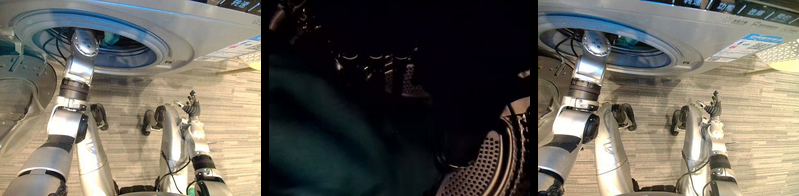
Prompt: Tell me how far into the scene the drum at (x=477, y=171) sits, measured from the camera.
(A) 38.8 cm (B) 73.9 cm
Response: (A) 38.8 cm

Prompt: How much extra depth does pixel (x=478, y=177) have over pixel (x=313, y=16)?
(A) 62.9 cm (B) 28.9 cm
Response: (B) 28.9 cm

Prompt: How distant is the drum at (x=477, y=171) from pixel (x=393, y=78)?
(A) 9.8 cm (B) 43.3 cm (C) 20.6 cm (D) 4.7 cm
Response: (B) 43.3 cm

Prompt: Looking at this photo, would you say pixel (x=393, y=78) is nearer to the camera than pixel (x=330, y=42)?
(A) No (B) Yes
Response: (A) No

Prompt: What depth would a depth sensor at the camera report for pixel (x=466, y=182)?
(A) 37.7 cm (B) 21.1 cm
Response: (A) 37.7 cm

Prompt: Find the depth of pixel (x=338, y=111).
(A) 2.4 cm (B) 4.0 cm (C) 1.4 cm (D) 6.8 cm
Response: (D) 6.8 cm

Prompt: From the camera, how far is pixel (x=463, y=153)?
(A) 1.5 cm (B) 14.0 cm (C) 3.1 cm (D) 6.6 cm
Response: (B) 14.0 cm

